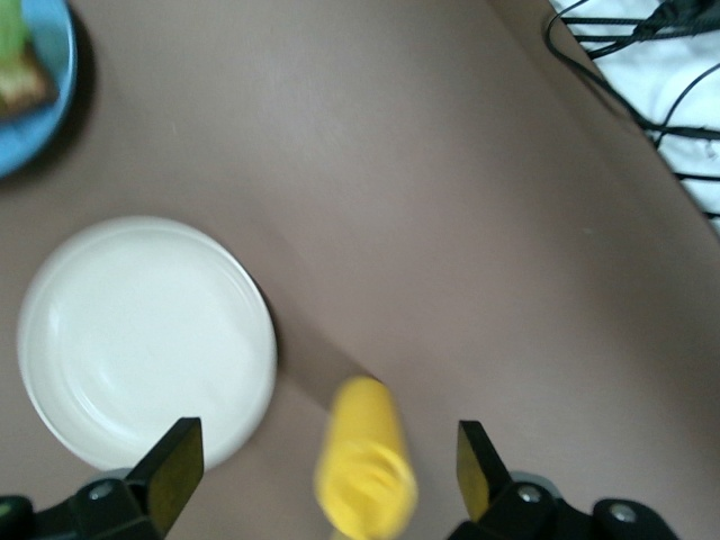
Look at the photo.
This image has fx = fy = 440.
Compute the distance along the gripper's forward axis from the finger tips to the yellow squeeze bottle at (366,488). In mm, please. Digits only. 54
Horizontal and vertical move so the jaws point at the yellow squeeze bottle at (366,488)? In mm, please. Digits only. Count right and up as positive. (+13, -59)
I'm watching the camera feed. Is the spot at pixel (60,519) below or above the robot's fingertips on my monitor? below
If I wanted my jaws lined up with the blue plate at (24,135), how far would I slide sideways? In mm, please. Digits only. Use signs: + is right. -254
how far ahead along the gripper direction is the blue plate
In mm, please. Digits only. 196
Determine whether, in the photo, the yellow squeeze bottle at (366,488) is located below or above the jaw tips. below
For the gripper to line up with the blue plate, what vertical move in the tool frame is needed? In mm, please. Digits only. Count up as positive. +146
